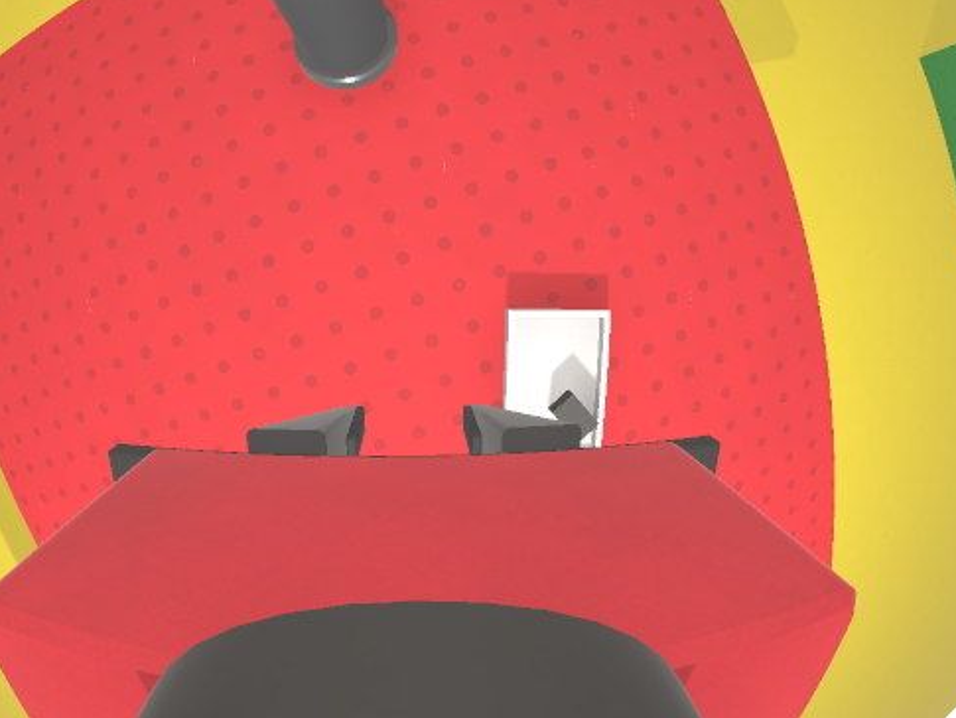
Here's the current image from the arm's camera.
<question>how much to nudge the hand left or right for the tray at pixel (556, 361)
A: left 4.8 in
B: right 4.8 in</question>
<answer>B</answer>
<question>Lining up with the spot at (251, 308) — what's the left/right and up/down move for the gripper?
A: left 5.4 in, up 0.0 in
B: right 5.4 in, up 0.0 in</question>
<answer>A</answer>
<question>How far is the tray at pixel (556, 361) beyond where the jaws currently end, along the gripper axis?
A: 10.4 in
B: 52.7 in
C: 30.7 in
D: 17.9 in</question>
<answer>A</answer>
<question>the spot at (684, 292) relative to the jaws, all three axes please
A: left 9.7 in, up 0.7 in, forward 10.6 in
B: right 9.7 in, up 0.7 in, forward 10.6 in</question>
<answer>B</answer>
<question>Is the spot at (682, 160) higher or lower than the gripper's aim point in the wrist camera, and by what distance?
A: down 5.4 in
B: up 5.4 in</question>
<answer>B</answer>
